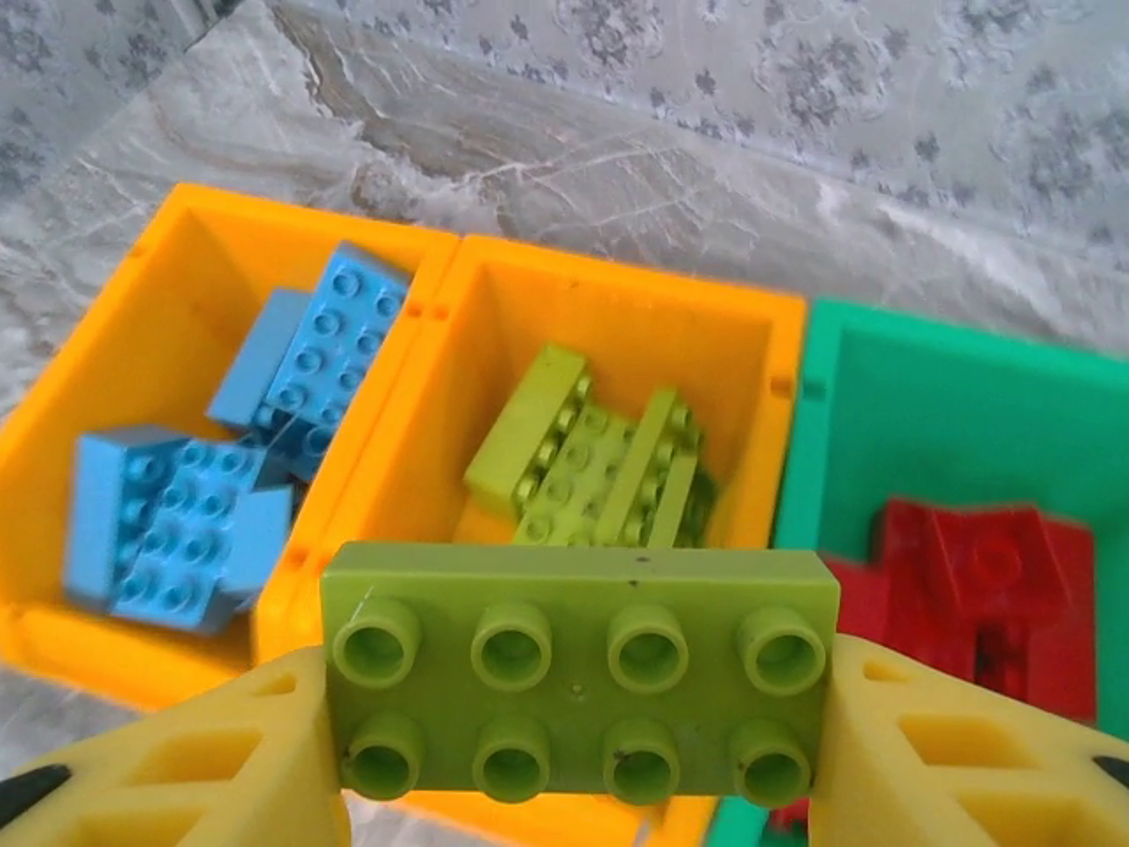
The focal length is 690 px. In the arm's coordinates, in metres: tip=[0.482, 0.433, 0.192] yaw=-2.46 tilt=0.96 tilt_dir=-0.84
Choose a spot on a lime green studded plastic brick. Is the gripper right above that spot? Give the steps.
Lime green studded plastic brick: pixel (583, 655)
Where the gripper would land: (574, 685)
Gap right in the picture ≈ 0.002 m
Gap up in the picture ≈ 0.001 m
Picture right, in the arm's axes = (cos(yaw), sin(yaw)) = (cos(-2.46), sin(-2.46)) = (-0.777, -0.630)
Picture up, in the arm's axes = (-sin(yaw), cos(yaw)) = (0.630, -0.777)
Move = gap right × picture right + gap up × picture up = 0.002 × (-0.777, -0.630) + 0.001 × (0.630, -0.777) = (-0.001, -0.002) m
Target = tip + move = (0.482, 0.433) + (-0.001, -0.002) = (0.481, 0.431) m
Distance to move = √((-0.001)² + (-0.002)²) = 0.002 m
Lined up (within 0.02 m)? 0.002 < 0.02, so yes
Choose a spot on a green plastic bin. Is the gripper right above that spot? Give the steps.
Green plastic bin: pixel (953, 353)
Where the gripper would land: (574, 685)
Gap right in the picture ≈ 0.111 m
Gap up in the picture ≈ 0.103 m
Picture right, in the arm's axes = (cos(yaw), sin(yaw)) = (cos(-2.46), sin(-2.46)) = (-0.777, -0.630)
Picture up, in the arm's axes = (-sin(yaw), cos(yaw)) = (0.630, -0.777)
Move = gap right × picture right + gap up × picture up = 0.111 × (-0.777, -0.630) + 0.103 × (0.630, -0.777) = (-0.021, -0.150) m
Target = tip + move = (0.482, 0.433) + (-0.021, -0.150) = (0.461, 0.283) m
Distance to move = √((-0.021)² + (-0.150)²) = 0.151 m
Lined up (within 0.02 m)? 0.151 ≥ 0.02, so no
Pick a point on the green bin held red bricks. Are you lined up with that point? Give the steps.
Green bin held red bricks: pixel (971, 565)
Where the gripper would land: (574, 685)
Gap right in the picture ≈ 0.114 m
Gap up in the picture ≈ 0.049 m
Picture right, in the arm's axes = (cos(yaw), sin(yaw)) = (cos(-2.46), sin(-2.46)) = (-0.777, -0.630)
Picture up, in the arm's axes = (-sin(yaw), cos(yaw)) = (0.630, -0.777)
Move = gap right × picture right + gap up × picture up = 0.114 × (-0.777, -0.630) + 0.049 × (0.630, -0.777) = (-0.058, -0.110) m
Target = tip + move = (0.482, 0.433) + (-0.058, -0.110) = (0.424, 0.323) m
Distance to move = √((-0.058)² + (-0.110)²) = 0.124 m
Lined up (within 0.02 m)? 0.124 ≥ 0.02, so no
